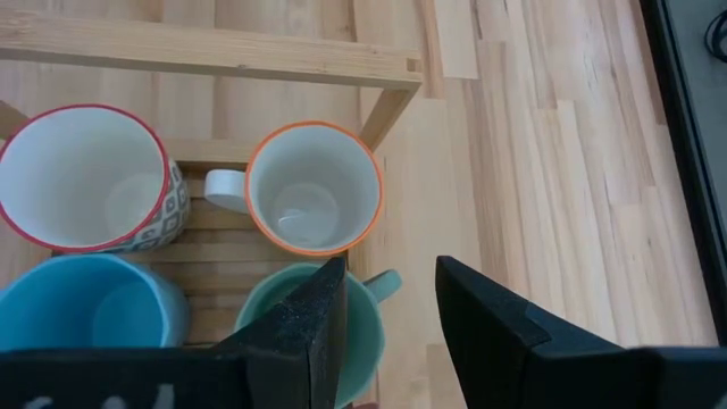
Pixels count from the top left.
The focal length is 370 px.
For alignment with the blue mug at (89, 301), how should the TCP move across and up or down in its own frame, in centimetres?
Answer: Left by 20.6cm / down by 10.0cm
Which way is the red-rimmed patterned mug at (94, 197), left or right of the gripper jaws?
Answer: Left
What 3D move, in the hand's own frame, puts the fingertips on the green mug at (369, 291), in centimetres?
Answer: Left by 0.6cm / down by 7.5cm / forward by 10.3cm
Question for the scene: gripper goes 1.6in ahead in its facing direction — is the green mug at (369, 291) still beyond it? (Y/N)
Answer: Y
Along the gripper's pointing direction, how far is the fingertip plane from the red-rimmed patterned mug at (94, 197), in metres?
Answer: 0.160m
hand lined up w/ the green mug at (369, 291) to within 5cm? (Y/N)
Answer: N
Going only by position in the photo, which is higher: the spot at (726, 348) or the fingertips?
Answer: The fingertips
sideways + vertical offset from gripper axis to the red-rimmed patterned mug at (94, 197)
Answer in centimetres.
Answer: Left by 20.8cm / down by 3.2cm
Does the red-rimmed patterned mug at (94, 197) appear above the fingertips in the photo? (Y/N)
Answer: Y
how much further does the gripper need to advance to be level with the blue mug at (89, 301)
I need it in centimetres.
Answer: 12.6cm
